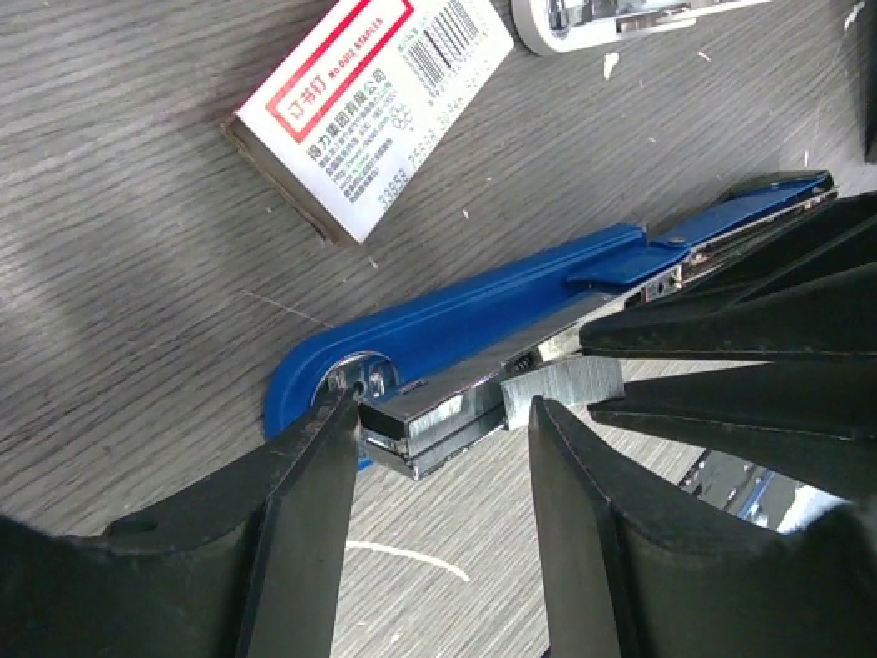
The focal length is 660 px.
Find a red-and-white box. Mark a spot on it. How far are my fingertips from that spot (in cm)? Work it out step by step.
Where the fingertips would meet: at (441, 405), depth ≈ 14.9 cm
Red-and-white box: at (345, 120), depth ≈ 13.7 cm
Ahead = object depth - fingertip depth = 13.7 - 14.9 = -1.2 cm
Right of the fingertips ≈ -2.0 cm
Down from the fingertips ≈ -6.1 cm
Distance = √(ahead² + right² + down²) = √((-1.2)² + (-2.0)² + (-6.1)²) = 6.5 cm
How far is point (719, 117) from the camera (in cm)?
27.7
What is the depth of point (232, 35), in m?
0.135
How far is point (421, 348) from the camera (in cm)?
17.2
